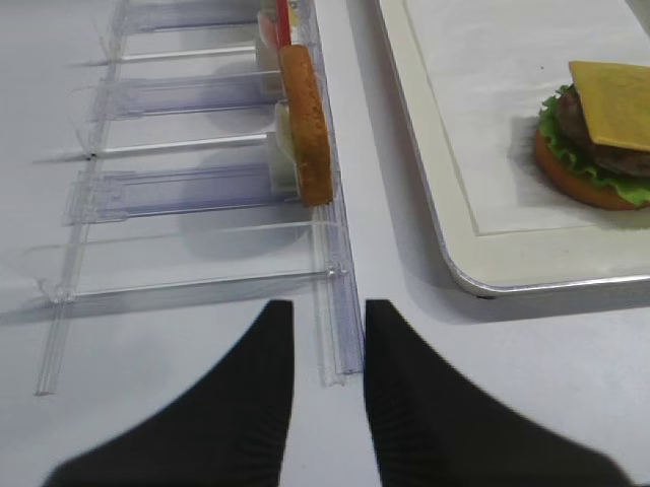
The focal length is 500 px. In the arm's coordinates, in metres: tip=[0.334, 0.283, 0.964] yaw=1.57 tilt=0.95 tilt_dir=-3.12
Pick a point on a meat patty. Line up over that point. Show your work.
Meat patty: at (572, 117)
Where the gripper would land: (336, 446)
Gap right in the picture ≈ 0.156 m
Gap up in the picture ≈ 0.189 m
Picture right, in the arm's axes = (cos(yaw), sin(yaw)) = (cos(1.57), sin(1.57)) = (0.001, 1.000)
Picture up, in the arm's axes = (-sin(yaw), cos(yaw)) = (-1.000, 0.001)
Move = gap right × picture right + gap up × picture up = 0.156 × (0.001, 1.000) + 0.189 × (-1.000, 0.001) = (-0.189, 0.156) m
Target = tip + move = (0.334, 0.283) + (-0.189, 0.156) = (0.145, 0.439) m
Length of the move = √((-0.189)² + 0.156²) = 0.245 m
Already lined up (within 0.02 m)? 0.245 ≥ 0.02, so no
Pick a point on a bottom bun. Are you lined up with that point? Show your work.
Bottom bun: at (584, 189)
Where the gripper would land: (336, 446)
Gap right in the picture ≈ 0.164 m
Gap up in the picture ≈ 0.152 m
Picture right, in the arm's axes = (cos(yaw), sin(yaw)) = (cos(1.57), sin(1.57)) = (0.001, 1.000)
Picture up, in the arm's axes = (-sin(yaw), cos(yaw)) = (-1.000, 0.001)
Move = gap right × picture right + gap up × picture up = 0.164 × (0.001, 1.000) + 0.152 × (-1.000, 0.001) = (-0.152, 0.164) m
Target = tip + move = (0.334, 0.283) + (-0.152, 0.164) = (0.182, 0.447) m
Length of the move = √((-0.152)² + 0.164²) = 0.224 m
Lined up (within 0.02 m)? 0.224 ≥ 0.02, so no
